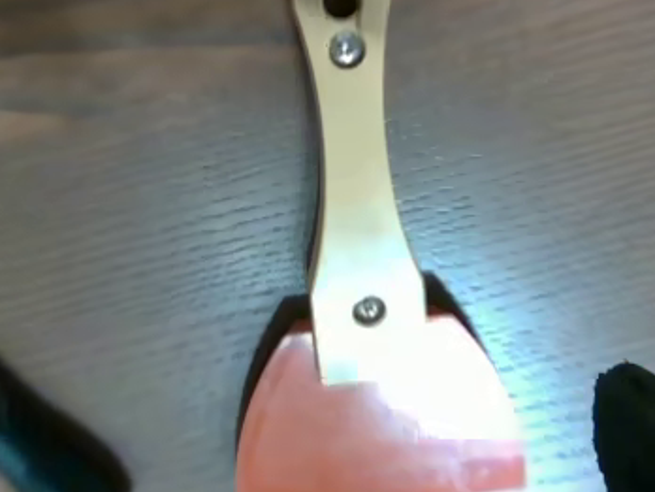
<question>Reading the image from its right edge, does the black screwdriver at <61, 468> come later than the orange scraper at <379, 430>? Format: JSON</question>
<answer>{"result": "yes"}</answer>
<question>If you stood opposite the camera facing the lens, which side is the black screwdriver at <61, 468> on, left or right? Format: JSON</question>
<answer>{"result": "right"}</answer>
